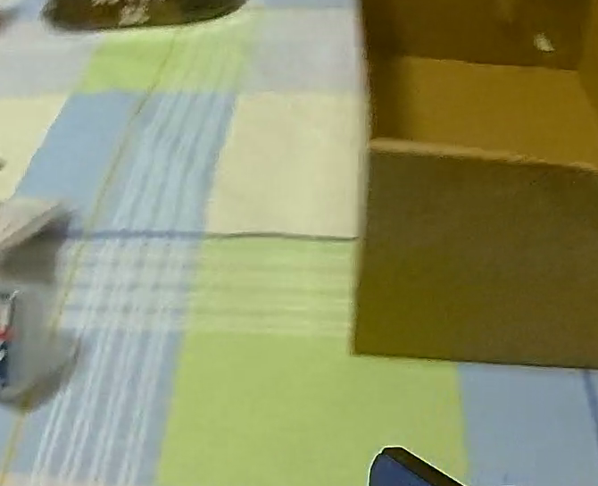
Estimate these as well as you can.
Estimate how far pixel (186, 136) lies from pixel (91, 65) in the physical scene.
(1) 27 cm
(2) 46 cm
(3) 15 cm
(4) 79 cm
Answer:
(3)
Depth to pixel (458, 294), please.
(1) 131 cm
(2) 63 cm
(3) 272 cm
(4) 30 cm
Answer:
(4)
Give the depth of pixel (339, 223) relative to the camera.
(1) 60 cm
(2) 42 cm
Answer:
(2)
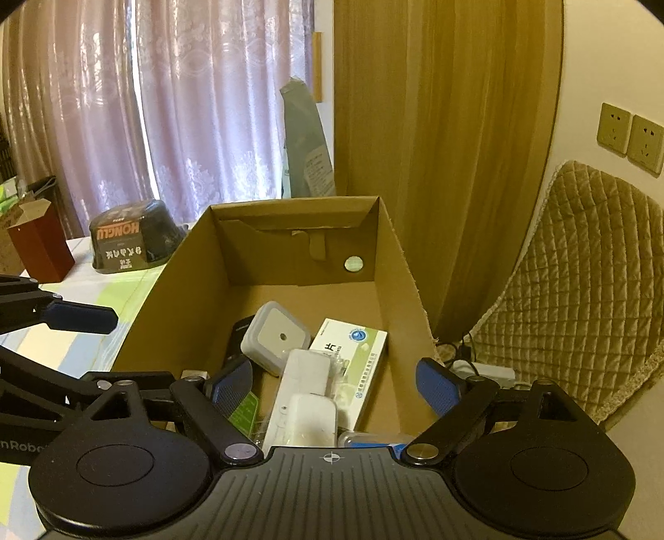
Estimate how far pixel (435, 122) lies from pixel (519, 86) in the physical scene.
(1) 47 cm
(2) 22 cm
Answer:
(2)
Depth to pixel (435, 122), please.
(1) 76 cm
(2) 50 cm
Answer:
(2)
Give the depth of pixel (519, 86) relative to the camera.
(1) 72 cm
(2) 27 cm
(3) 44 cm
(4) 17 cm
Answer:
(3)
